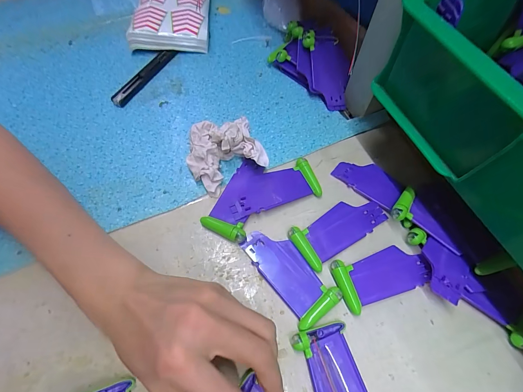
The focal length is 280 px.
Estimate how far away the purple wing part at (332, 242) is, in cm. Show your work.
Opposite edges: (304, 258), (374, 202)
Physical span ≈ 8.3 cm
Span in the image = √((374 - 304)² + (258 - 202)²) = 90 px
Depth = focal length × physical span / span in the image = 280 × 8.3 / 90 = 25.8 cm
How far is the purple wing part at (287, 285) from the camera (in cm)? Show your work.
Opposite edges: (256, 231), (319, 320)
Physical span ≈ 9.3 cm
Span in the image = √((319 - 256)² + (320 - 231)²) = 109 px
Depth = focal length × physical span / span in the image = 280 × 9.3 / 109 = 23.9 cm
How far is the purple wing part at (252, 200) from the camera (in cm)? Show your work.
Opposite edges: (201, 224), (308, 162)
Physical span ≈ 12.0 cm
Span in the image = √((308 - 201)² + (224 - 162)²) = 124 px
Depth = focal length × physical span / span in the image = 280 × 12.0 / 124 = 27.1 cm
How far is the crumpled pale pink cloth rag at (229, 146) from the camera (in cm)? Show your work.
Opposite edges: (193, 177), (256, 139)
Physical span ≈ 7.3 cm
Span in the image = √((256 - 193)² + (177 - 139)²) = 74 px
Depth = focal length × physical span / span in the image = 280 × 7.3 / 74 = 27.6 cm
